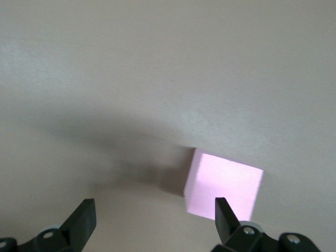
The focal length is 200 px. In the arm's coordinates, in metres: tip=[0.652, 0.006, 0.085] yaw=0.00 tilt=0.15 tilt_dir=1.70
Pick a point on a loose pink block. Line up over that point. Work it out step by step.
Loose pink block: at (223, 183)
Spot straight below the gripper: (161, 176)
Offset right in the picture ≈ 0.063 m
Offset up in the picture ≈ 0.005 m (as if seen from straight overhead; perspective puts the point's pixel below the landing spot)
Picture right, in the arm's axes = (cos(yaw), sin(yaw)) = (cos(0.00), sin(0.00)) = (1.000, 0.000)
Picture up, in the arm's axes = (-sin(yaw), cos(yaw)) = (0.000, 1.000)
Move = offset right * picture right + offset up * picture up = 0.063 * (1.000, 0.000) + 0.005 * (0.000, 1.000) = (0.063, 0.005) m
Target = tip + move = (0.652, 0.006) + (0.063, 0.005) = (0.715, 0.011) m
Length of the move = sqrt(0.063^2 + 0.005^2) = 0.063 m
Lined up before the move (within 0.02 m)? 0.063 >= 0.02, so no
